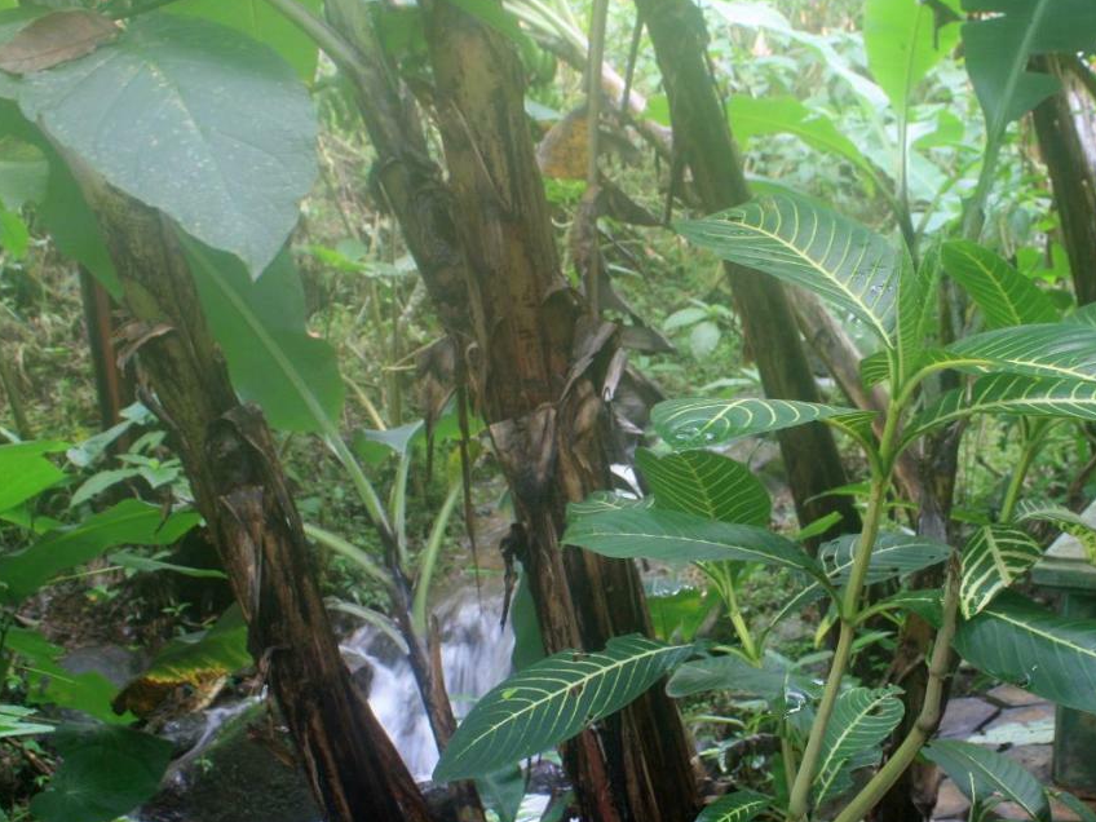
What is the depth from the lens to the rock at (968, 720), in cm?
343.2
